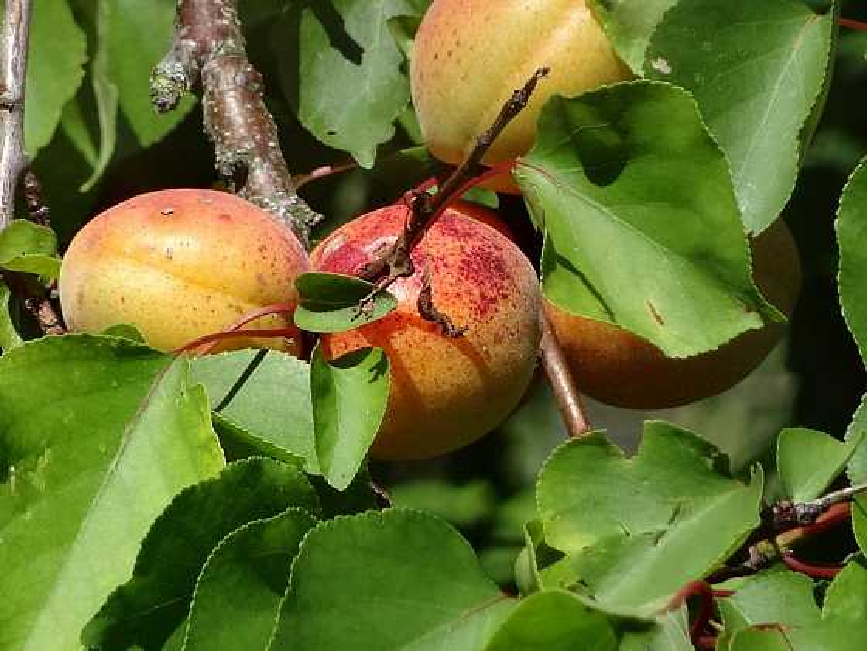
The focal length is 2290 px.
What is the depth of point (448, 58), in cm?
45.8
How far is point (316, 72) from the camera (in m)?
0.536
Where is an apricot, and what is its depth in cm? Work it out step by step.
Position in the image: (678, 378)
Opposite edges: (579, 385), (799, 289)
Apparent span = √((799 - 579)² + (385 - 289)²) = 240 px
True span ≈ 4.9 cm
Distance = focal length × true span / apparent span = 2290 × 4.9 / 240 = 46.8 cm
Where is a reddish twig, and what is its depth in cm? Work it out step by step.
Position in the image: (562, 382)
Opposite edges: (542, 310), (579, 436)
Apparent span = √((579 - 542)² + (436 - 310)²) = 131 px
True span ≈ 2.6 cm
Distance = focal length × true span / apparent span = 2290 × 2.6 / 131 = 45.5 cm
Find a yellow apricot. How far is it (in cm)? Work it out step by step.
Position in the image: (181, 267)
Opposite edges: (61, 270), (305, 267)
Apparent span = √((305 - 61)² + (270 - 267)²) = 244 px
True span ≈ 4.5 cm
Distance = focal length × true span / apparent span = 2290 × 4.5 / 244 = 42.2 cm
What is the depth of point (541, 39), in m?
0.444
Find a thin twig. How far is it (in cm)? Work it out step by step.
Position in the image: (445, 194)
Opposite edges: (375, 281), (544, 68)
Apparent span = √((544 - 375)² + (281 - 68)²) = 272 px
True span ≈ 4.6 cm
Distance = focal length × true span / apparent span = 2290 × 4.6 / 272 = 38.7 cm
